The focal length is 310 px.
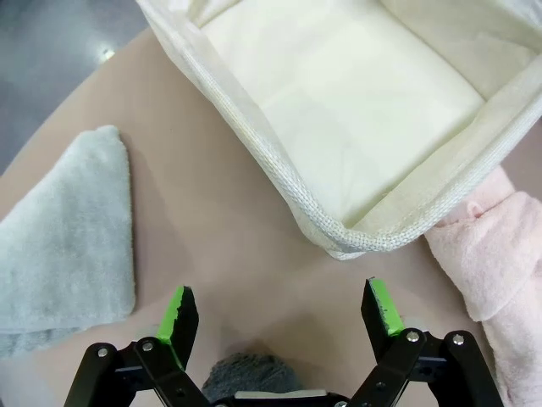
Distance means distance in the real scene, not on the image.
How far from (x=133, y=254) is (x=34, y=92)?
2.026 m

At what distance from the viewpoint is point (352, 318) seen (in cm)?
23.4

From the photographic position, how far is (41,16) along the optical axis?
5.268 ft

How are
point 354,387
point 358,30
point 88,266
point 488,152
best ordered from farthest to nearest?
point 358,30 → point 354,387 → point 88,266 → point 488,152

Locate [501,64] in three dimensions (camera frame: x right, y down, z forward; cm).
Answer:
(18.8, -11.6, 17.9)

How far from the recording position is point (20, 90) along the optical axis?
1519 millimetres

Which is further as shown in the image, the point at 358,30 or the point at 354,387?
the point at 358,30

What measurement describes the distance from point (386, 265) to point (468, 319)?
9.6cm

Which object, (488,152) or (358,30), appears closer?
(488,152)

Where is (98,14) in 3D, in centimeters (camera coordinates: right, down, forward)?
(-109.6, -122.8, 146.6)

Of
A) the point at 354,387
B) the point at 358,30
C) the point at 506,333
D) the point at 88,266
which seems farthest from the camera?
the point at 358,30

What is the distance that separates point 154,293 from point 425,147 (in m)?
0.271

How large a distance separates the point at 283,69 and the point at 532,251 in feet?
0.807

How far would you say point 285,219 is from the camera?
24.9cm

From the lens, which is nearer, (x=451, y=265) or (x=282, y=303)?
(x=451, y=265)

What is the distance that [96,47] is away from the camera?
4.666 feet

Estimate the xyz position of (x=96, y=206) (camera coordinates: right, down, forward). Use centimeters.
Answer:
(-14.5, -0.1, 22.7)

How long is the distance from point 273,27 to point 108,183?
21.3 centimetres

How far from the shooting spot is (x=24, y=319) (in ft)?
0.468

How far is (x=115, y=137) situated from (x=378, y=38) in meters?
0.268

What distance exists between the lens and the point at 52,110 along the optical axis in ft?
4.658

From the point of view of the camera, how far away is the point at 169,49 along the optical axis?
0.157 m

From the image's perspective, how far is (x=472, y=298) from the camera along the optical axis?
6.71 inches
